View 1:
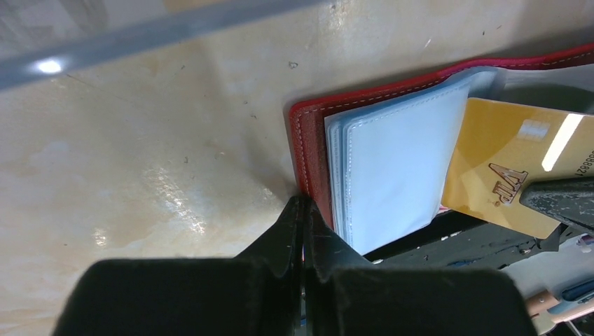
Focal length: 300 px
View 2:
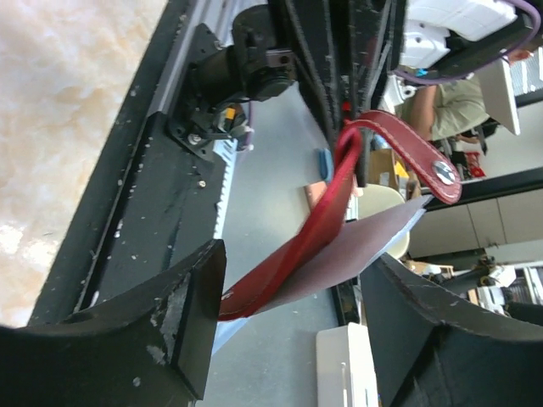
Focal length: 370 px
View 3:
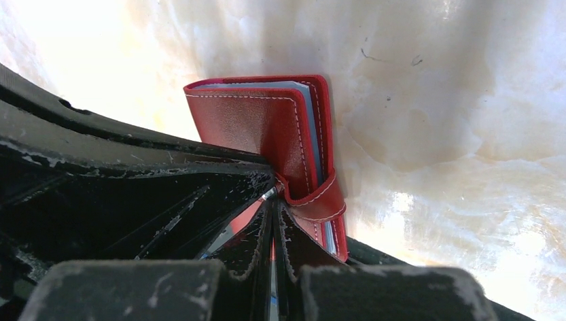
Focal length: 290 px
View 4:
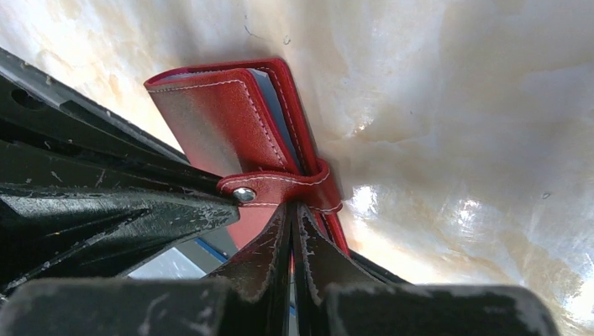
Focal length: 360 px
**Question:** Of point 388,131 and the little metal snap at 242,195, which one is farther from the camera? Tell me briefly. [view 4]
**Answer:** Farther: the little metal snap at 242,195

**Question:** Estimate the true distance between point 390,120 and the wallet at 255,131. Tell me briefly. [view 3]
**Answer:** I'd say 2.3 inches.

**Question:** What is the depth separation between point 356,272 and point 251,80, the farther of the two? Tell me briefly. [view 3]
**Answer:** Just about 4.1 inches.

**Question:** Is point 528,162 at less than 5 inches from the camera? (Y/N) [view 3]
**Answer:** Y.

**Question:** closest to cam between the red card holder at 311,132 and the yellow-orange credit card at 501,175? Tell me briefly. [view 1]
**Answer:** The red card holder is closer to the camera.

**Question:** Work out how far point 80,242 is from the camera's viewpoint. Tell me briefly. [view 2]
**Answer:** Around 12.1 inches.

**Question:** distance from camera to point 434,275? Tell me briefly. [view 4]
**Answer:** Point 434,275 sits about 5.4 inches away.

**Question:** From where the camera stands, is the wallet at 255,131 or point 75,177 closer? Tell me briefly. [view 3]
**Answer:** Point 75,177 is closer to the camera.

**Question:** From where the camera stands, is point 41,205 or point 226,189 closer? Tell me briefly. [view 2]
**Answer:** Pretty sure it's point 41,205.

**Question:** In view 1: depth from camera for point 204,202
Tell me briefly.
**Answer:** It's 5.2 inches away.

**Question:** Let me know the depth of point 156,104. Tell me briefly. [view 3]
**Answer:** I'd say 7.9 inches.

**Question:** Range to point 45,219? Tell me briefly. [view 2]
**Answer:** That's 11.0 inches.

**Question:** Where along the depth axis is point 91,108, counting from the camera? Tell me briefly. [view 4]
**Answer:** It's about 11.9 inches away.

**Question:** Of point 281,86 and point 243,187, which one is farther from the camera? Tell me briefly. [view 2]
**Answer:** Point 243,187 is the more distant one.

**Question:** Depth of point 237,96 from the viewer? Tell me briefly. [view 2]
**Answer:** About 17.2 inches.

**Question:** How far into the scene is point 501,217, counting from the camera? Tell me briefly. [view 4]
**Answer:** Looks like 4.0 inches.

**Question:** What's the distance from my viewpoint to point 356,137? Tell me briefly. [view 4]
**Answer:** 4.8 inches from the camera.

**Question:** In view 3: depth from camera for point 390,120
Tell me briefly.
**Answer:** Around 4.4 inches.

